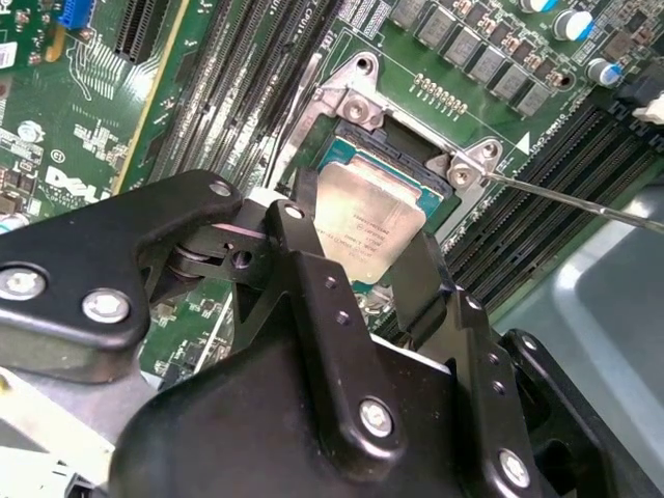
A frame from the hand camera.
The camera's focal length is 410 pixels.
[request] what is distance of the surface at column 445, row 78 to the camera
Use millimetres.
[reply] approximately 139 mm
[request] Is it the surface at column 629, row 407 or the surface at column 299, row 215 that's farther from the camera?
[reply] the surface at column 629, row 407
[request] Tell me the distance from the viewpoint to the surface at column 217, row 17. Use millimetres.
[reply] approximately 128 mm
[request] Of the surface at column 537, row 404 and the surface at column 330, row 188, which lies nearer to the camera?
[reply] the surface at column 537, row 404
[request] What's the 3D distance the surface at column 445, row 78 to the surface at column 447, row 417 (millimetres)?
[reply] approximately 110 mm
[request] Give me the range from the camera to the surface at column 447, row 417. Use millimetres.
[reply] approximately 79 mm
[request] How much distance lies between the surface at column 629, row 407 and the surface at column 299, row 215, point to point (millimetres)?
[reply] approximately 124 mm
